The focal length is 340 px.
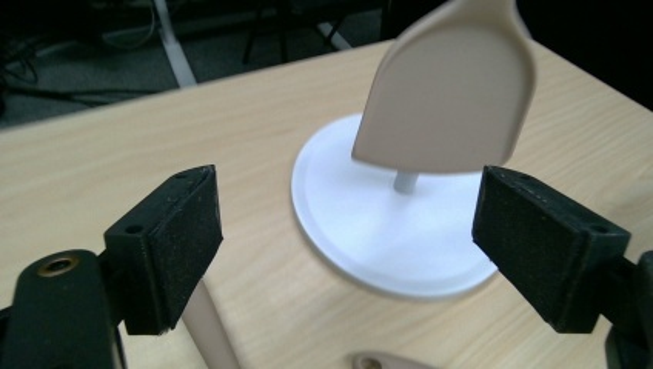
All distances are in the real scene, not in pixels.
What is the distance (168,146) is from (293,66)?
0.196 m

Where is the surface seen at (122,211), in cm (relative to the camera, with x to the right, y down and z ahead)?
(-17.5, 2.3, 28.6)

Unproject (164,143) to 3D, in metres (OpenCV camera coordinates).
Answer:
(-0.164, -0.042, 0.337)

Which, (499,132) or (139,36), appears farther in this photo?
(139,36)

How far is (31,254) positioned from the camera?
0.836ft

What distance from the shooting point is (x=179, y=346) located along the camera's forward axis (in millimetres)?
226

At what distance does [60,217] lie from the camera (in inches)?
10.87

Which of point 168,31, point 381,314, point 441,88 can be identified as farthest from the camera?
point 168,31

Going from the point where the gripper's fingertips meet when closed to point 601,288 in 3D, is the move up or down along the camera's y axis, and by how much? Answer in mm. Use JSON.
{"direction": "down", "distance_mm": 20}

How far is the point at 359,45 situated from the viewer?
1.699m

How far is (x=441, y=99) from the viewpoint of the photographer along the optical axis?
0.623ft

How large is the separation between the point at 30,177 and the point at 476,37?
0.372m

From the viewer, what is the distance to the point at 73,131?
336 mm

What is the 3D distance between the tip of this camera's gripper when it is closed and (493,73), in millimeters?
123

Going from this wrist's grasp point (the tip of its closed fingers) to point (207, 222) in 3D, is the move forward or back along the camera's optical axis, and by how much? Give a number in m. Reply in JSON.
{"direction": "back", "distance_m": 0.019}

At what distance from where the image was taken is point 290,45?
1665mm

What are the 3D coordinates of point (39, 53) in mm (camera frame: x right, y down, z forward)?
(-1246, -574, 1442)

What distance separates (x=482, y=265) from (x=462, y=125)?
0.134 meters

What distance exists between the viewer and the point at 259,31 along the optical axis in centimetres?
166.4

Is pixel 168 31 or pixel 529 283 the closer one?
pixel 529 283

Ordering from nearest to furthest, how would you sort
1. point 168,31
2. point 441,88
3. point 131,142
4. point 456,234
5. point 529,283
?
point 529,283 < point 441,88 < point 456,234 < point 131,142 < point 168,31

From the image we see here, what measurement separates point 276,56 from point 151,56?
0.562 metres

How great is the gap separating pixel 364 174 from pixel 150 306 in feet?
0.864

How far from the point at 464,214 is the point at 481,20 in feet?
0.599

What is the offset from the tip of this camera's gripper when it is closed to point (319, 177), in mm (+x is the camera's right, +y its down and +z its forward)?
(-16, -9, 202)

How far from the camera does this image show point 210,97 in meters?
0.387
